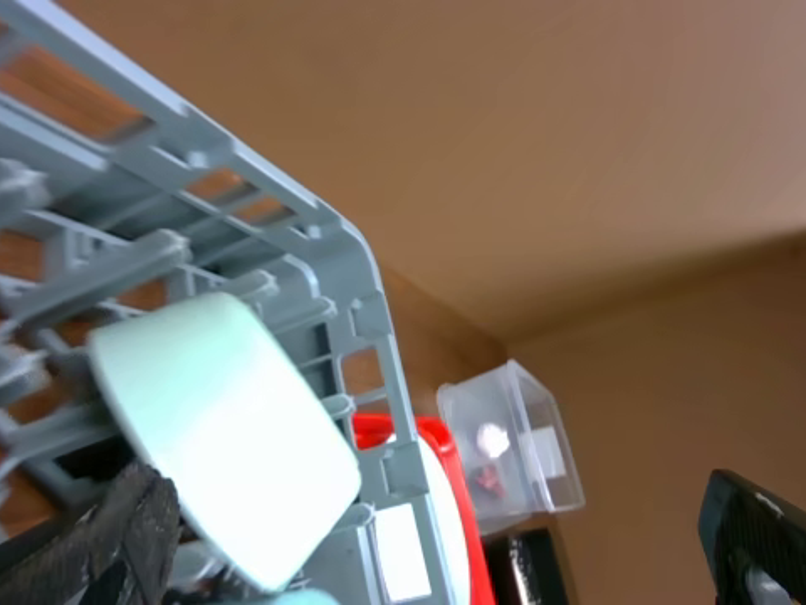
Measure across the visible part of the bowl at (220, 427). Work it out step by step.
Real size ≈ 9.4 cm
Edge pixels: (147, 316), (317, 545)
Size in the image = sqrt((317 - 147)^2 + (545 - 316)^2) = 285 px
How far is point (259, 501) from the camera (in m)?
0.165
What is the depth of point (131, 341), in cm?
16.3
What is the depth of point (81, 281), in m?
0.212
